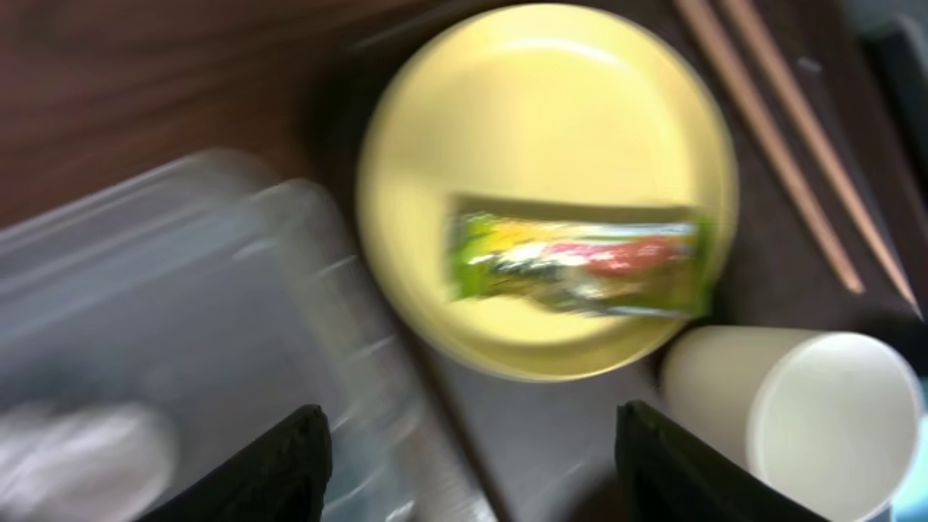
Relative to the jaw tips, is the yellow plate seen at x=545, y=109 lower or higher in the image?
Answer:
Higher
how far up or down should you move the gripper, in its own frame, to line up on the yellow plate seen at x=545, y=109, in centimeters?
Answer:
Up by 3.5cm
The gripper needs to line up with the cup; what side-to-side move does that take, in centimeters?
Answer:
Right by 16.4cm
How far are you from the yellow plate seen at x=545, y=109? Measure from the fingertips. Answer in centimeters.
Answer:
19.6cm
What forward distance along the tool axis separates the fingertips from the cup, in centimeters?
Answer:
10.7cm
